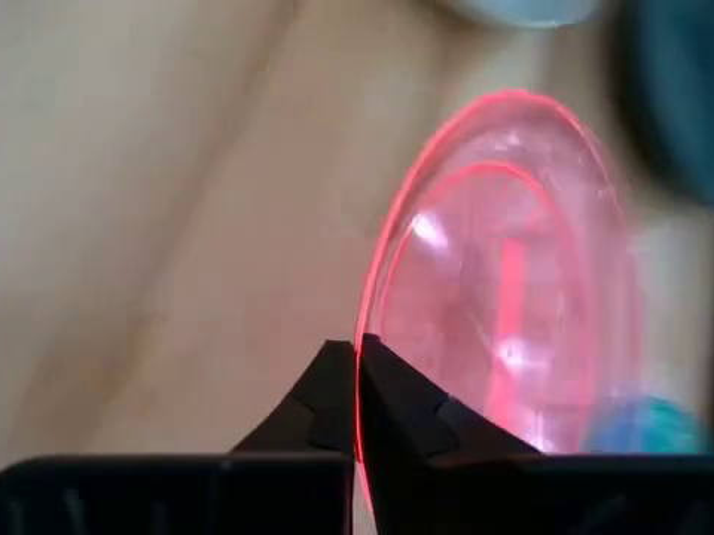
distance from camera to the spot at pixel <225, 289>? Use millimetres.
169

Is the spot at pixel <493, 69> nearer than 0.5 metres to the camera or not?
yes

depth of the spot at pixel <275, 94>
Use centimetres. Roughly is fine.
19

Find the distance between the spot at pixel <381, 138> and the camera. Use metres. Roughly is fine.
0.22

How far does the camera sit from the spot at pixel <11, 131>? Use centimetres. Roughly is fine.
13

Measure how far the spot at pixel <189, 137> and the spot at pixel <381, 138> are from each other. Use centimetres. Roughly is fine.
9

